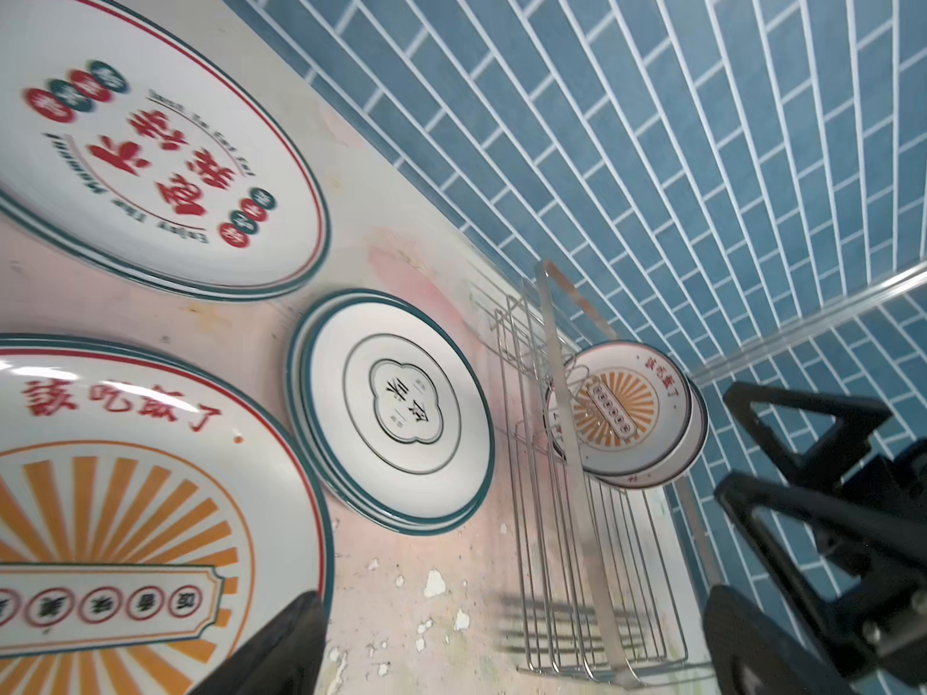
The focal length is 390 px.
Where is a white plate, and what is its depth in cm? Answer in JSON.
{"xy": [631, 406], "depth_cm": 49.3}
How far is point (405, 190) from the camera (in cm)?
50.4
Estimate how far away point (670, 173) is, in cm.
57.5
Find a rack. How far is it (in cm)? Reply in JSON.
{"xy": [569, 638], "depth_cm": 39.4}
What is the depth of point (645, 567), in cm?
60.2
